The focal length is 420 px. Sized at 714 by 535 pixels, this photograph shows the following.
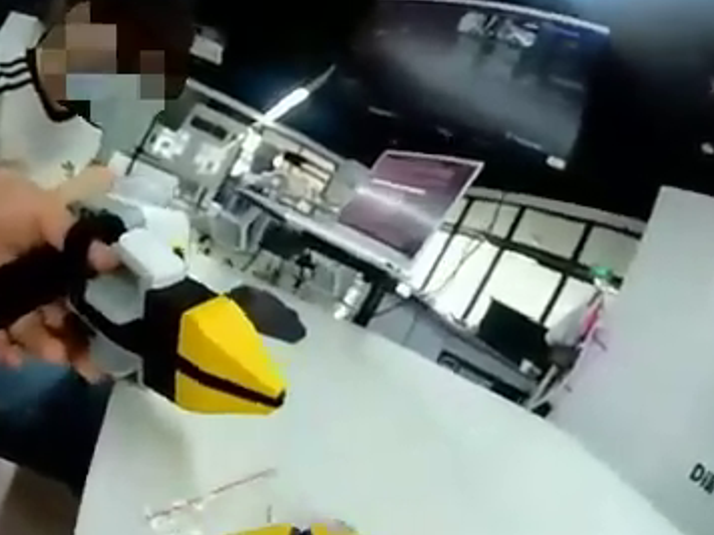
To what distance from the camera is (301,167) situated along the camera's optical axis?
5.215 metres

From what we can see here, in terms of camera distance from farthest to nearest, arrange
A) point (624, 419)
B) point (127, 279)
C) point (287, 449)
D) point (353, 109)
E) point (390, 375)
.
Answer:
point (624, 419)
point (353, 109)
point (390, 375)
point (287, 449)
point (127, 279)

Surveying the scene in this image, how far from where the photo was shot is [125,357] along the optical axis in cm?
16.5

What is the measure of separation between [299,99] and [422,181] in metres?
4.690

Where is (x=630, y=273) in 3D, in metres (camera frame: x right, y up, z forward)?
(1.919, 0.041, 2.520)

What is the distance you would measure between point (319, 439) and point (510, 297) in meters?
4.203

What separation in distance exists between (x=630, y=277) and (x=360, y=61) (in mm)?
2500

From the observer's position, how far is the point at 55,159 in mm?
536

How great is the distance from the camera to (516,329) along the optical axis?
3314 millimetres

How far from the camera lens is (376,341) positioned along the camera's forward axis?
0.750 m

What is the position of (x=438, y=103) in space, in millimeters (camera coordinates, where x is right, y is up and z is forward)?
(172, 336, 810)

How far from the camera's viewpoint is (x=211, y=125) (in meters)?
4.956

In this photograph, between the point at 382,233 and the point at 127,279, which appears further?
the point at 382,233

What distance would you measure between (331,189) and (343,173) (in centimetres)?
27.8

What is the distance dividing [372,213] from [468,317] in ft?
12.555

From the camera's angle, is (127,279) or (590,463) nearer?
(127,279)

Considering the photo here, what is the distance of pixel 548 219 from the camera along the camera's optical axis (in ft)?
13.675

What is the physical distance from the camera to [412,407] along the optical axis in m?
0.460

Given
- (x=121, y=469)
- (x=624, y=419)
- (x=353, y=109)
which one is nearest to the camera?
(x=121, y=469)

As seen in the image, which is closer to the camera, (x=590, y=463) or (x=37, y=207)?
(x=37, y=207)

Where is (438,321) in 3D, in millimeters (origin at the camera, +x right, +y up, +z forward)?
(493, -315, 2515)

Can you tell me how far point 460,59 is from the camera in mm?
790
